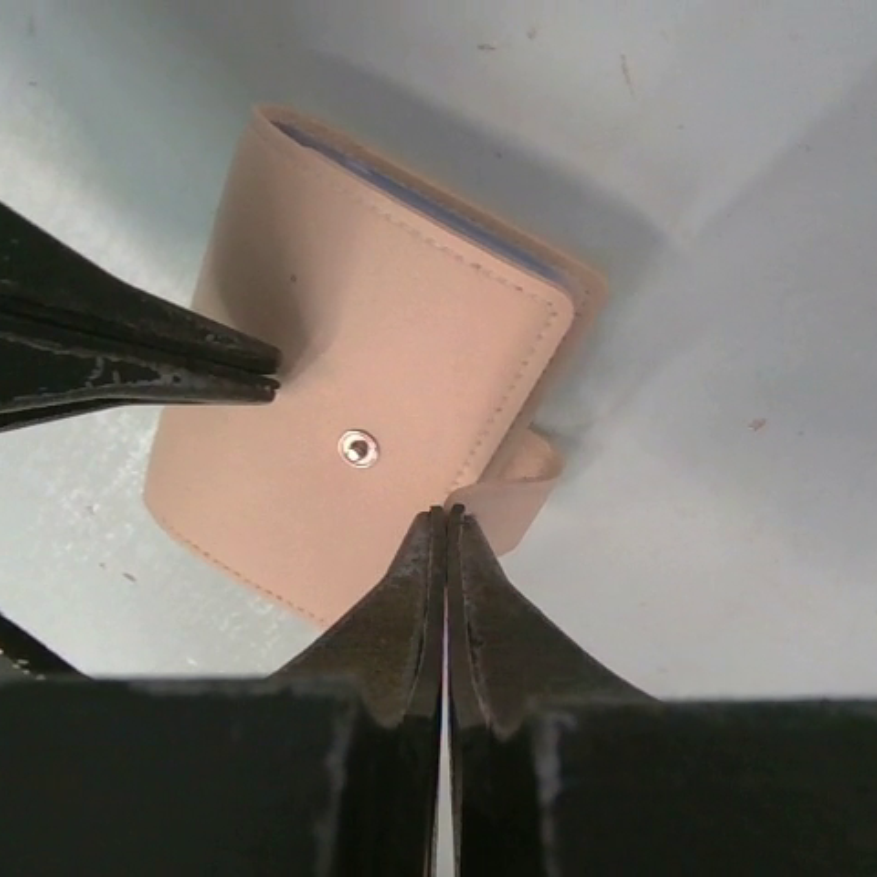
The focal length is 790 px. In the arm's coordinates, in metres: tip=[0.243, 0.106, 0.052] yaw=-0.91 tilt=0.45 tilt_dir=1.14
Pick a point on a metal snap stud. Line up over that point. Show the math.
Metal snap stud: at (359, 446)
Where the gripper would land: (462, 486)
Error right in the image ≈ -0.024 m
Error up in the image ≈ 0.006 m
Image right, in the arm's axes = (cos(yaw), sin(yaw)) = (cos(-0.91), sin(-0.91)) = (0.614, -0.790)
Image up, in the arm's axes = (-sin(yaw), cos(yaw)) = (0.790, 0.614)
Move = error right * image right + error up * image up = -0.024 * (0.614, -0.790) + 0.006 * (0.790, 0.614) = (-0.010, 0.023) m
Goal = tip + move = (0.243, 0.106) + (-0.010, 0.023) = (0.233, 0.129) m
Length of the move = sqrt((-0.010)^2 + 0.023^2) = 0.025 m
Lined up already (within 0.02 m)? 0.025 >= 0.02, so no
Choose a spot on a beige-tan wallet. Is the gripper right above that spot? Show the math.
Beige-tan wallet: at (422, 309)
Where the gripper would land: (462, 486)
Error right in the image ≈ -0.008 m
Error up in the image ≈ 0.037 m
Image right, in the arm's axes = (cos(yaw), sin(yaw)) = (cos(-0.91), sin(-0.91)) = (0.614, -0.790)
Image up, in the arm's axes = (-sin(yaw), cos(yaw)) = (0.790, 0.614)
Move = error right * image right + error up * image up = -0.008 * (0.614, -0.790) + 0.037 * (0.790, 0.614) = (0.024, 0.029) m
Goal = tip + move = (0.243, 0.106) + (0.024, 0.029) = (0.267, 0.135) m
Length of the move = sqrt(0.024^2 + 0.029^2) = 0.038 m
Lined up (within 0.02 m)? 0.038 >= 0.02, so no
